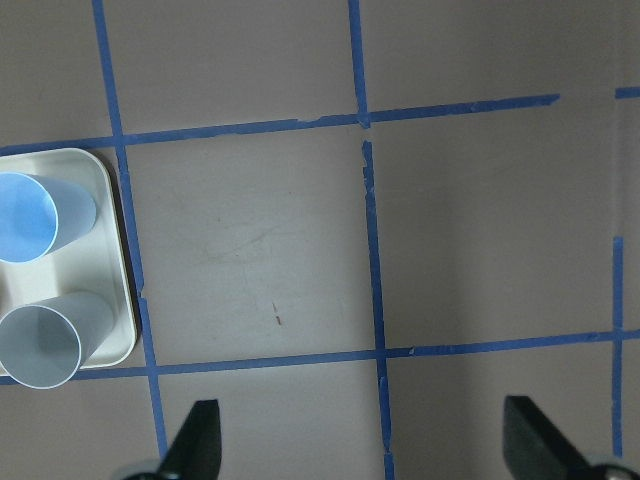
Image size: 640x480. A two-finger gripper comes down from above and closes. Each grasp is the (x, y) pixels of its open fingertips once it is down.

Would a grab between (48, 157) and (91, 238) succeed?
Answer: Yes

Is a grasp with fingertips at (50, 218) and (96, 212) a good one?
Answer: Yes

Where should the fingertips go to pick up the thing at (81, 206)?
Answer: [[47, 215], [99, 209]]

